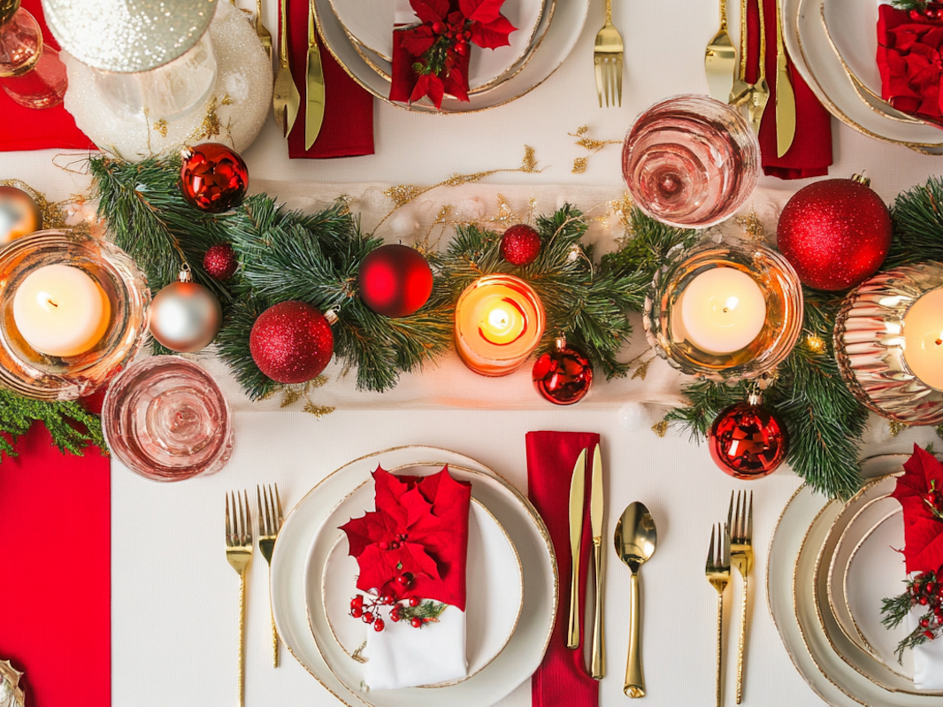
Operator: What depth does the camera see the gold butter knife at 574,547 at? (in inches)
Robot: 34.4 in from the camera.
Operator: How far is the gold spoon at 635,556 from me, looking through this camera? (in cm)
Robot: 87.5 cm.
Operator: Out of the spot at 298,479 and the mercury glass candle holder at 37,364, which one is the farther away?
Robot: The spot at 298,479 is further away.
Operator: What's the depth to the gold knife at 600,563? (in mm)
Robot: The depth is 876 mm.
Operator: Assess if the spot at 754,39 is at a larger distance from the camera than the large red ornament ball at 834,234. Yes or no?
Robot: Yes.
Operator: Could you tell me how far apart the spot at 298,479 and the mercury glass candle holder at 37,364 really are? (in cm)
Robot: It's about 26.2 cm.
